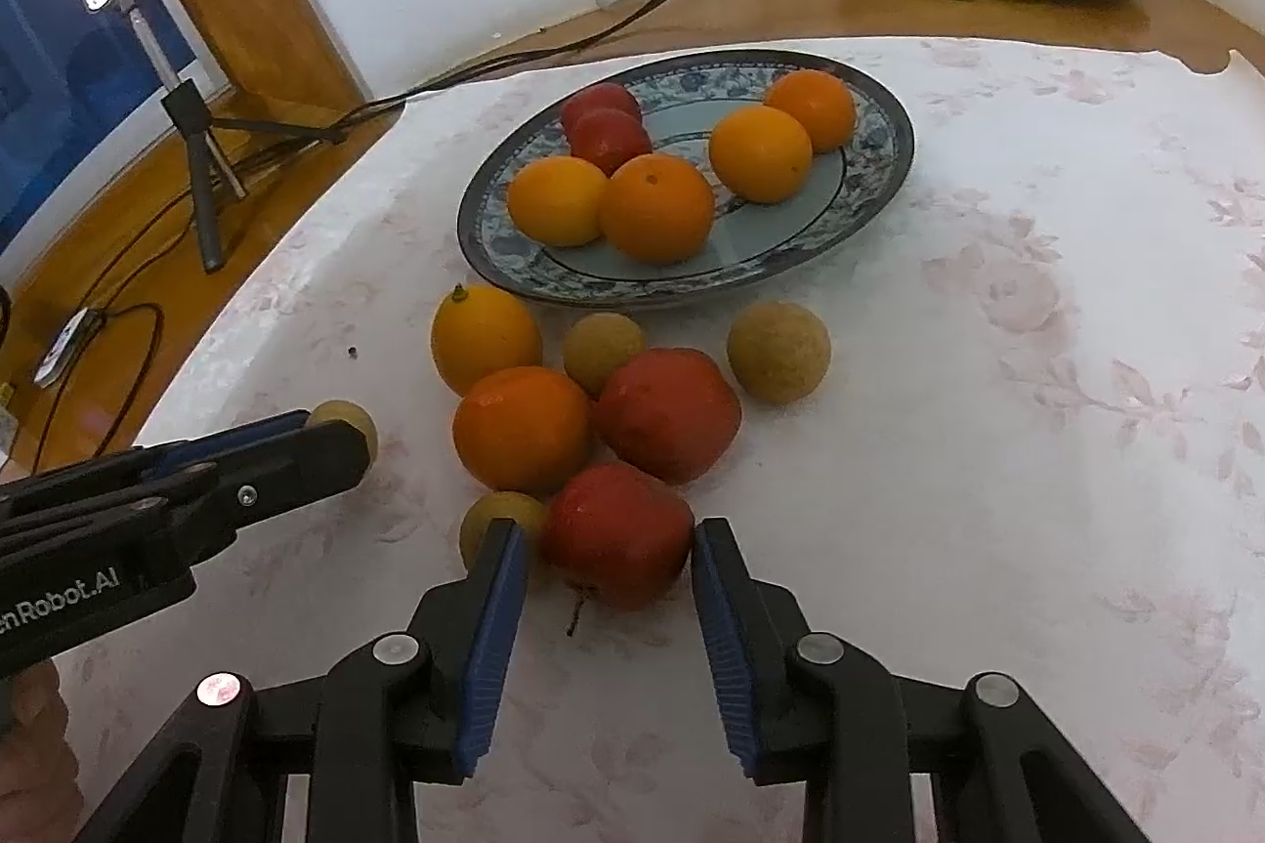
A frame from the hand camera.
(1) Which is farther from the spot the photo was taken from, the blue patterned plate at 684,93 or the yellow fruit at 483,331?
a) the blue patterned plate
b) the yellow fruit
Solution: a
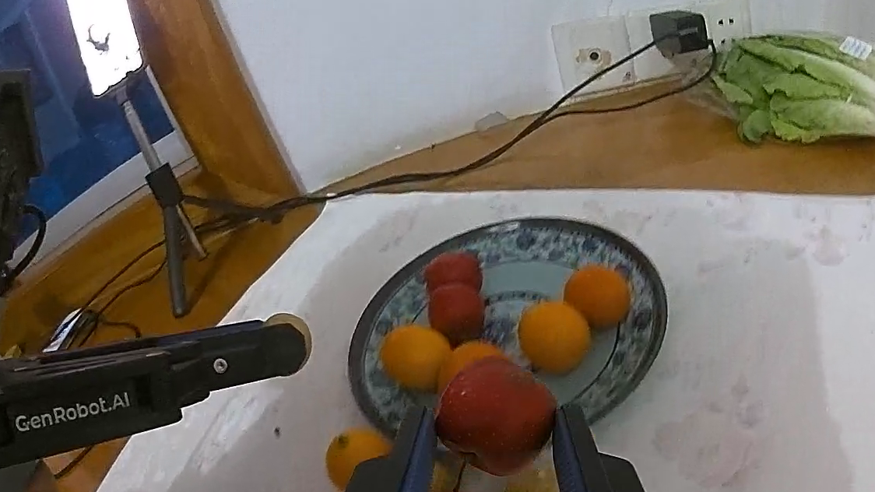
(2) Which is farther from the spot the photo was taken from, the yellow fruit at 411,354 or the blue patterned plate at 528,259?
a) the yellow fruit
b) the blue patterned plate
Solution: b
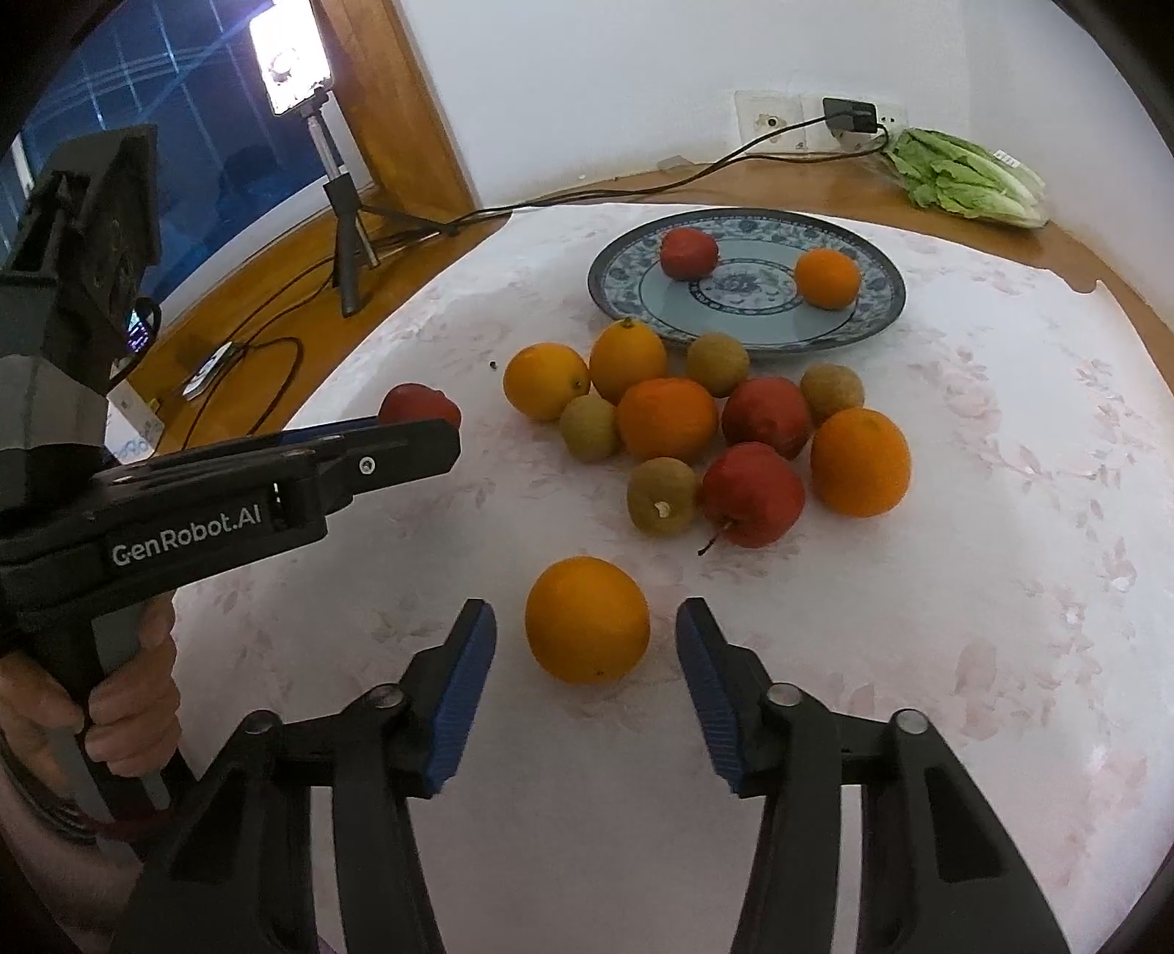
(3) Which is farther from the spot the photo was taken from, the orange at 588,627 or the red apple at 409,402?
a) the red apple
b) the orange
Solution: a
